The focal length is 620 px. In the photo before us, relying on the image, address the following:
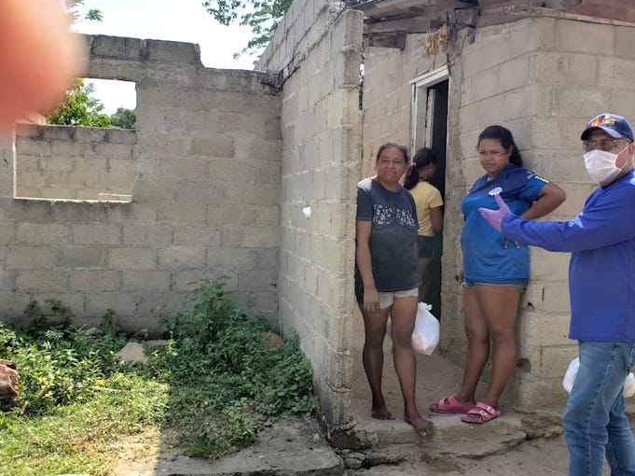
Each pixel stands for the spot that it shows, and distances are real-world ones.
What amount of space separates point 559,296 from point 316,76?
2.27 metres

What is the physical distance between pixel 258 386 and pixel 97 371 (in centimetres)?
128

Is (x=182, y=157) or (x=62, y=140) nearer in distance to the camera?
(x=182, y=157)

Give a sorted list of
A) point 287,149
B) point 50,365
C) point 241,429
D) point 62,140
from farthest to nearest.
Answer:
point 62,140 > point 287,149 > point 50,365 > point 241,429

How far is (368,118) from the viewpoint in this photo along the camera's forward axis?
7.55 metres

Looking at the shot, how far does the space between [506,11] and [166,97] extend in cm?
328

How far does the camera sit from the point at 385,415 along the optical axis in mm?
3950

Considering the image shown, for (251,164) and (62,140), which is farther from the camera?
(62,140)

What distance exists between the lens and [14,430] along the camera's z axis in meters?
3.81

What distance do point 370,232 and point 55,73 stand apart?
1.96 metres

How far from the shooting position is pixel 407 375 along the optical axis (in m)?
3.89

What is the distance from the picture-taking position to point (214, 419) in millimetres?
4033

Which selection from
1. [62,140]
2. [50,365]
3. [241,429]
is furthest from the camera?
[62,140]

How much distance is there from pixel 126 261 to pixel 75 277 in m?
0.47

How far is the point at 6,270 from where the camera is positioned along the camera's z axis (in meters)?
5.79

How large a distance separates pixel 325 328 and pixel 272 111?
9.58ft

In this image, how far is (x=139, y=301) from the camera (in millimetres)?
6004

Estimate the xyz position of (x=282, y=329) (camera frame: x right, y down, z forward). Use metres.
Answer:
(-0.32, 0.86, 5.86)

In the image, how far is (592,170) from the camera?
277 centimetres

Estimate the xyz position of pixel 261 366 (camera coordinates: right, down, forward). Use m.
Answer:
(-0.42, 0.97, 4.79)

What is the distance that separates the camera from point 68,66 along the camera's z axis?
17.2 feet

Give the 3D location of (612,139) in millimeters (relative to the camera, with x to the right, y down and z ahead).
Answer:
(1304, -435, 2680)

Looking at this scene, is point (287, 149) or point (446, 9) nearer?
point (446, 9)
